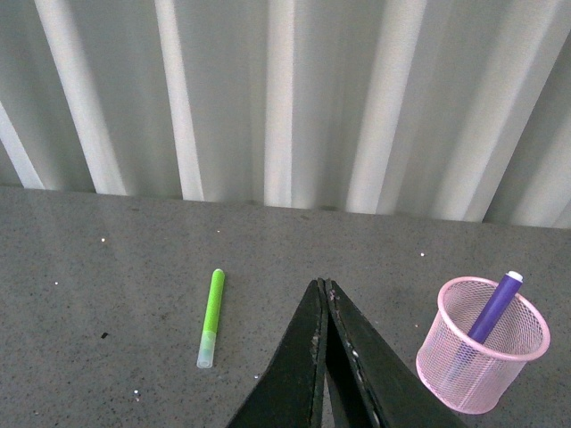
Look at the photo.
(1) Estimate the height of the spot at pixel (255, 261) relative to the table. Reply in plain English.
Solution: Its height is 0 inches.
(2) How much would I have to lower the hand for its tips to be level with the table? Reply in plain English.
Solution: The drop is 10 inches.
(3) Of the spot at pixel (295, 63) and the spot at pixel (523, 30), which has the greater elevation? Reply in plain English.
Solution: The spot at pixel (523, 30) is higher.
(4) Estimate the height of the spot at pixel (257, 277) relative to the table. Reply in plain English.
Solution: It's 0 inches up.
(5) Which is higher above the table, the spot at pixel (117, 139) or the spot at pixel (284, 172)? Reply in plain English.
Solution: It's the spot at pixel (117, 139).
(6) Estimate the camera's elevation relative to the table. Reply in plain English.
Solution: It's 13 inches up.
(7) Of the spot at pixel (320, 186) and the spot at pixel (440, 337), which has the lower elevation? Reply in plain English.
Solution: The spot at pixel (320, 186) is lower.
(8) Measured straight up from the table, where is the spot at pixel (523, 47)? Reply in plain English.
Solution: It's 11 inches up.
